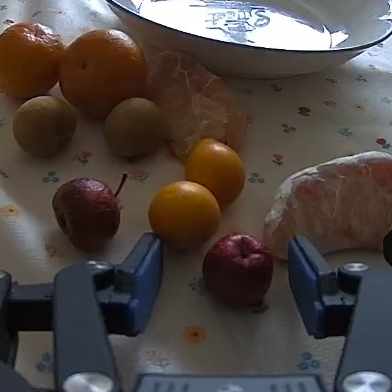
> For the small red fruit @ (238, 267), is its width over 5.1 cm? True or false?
False
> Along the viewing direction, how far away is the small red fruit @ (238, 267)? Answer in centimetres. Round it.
15
